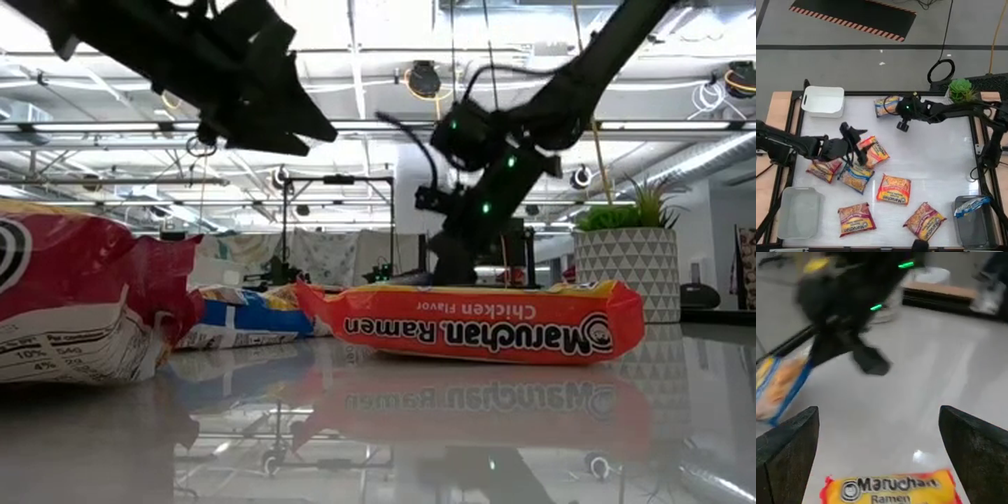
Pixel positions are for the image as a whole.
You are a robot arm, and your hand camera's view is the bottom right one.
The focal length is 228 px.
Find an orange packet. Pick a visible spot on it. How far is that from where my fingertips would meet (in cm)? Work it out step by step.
Where the fingertips would meet: pixel (881, 419), depth: about 11.0 cm
Orange packet: pixel (890, 489), depth: about 21.9 cm
Forward = object depth - fingertip depth = 21.9 - 11.0 = 10.9 cm
Right of the fingertips: about 1.9 cm
Down from the fingertips: about 8.7 cm
Distance = sqrt(forward^2 + right^2 + down^2) = sqrt(10.9^2 + 1.9^2 + 8.7^2) = 14.1 cm
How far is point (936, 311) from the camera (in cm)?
55.7
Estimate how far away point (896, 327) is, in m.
0.513
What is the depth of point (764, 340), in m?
2.165
